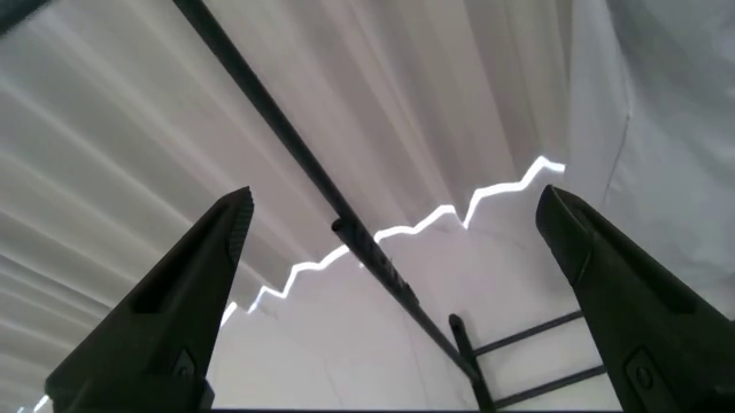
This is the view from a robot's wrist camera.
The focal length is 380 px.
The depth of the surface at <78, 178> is 1036 millimetres.
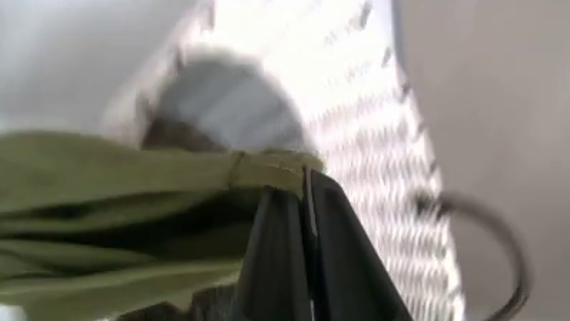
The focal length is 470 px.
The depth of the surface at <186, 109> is 575 millimetres.
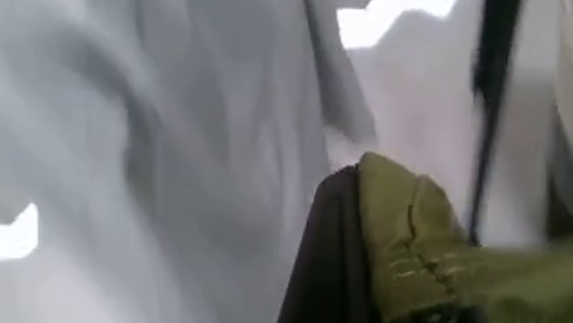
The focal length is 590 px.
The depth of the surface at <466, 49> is 1398 millimetres.
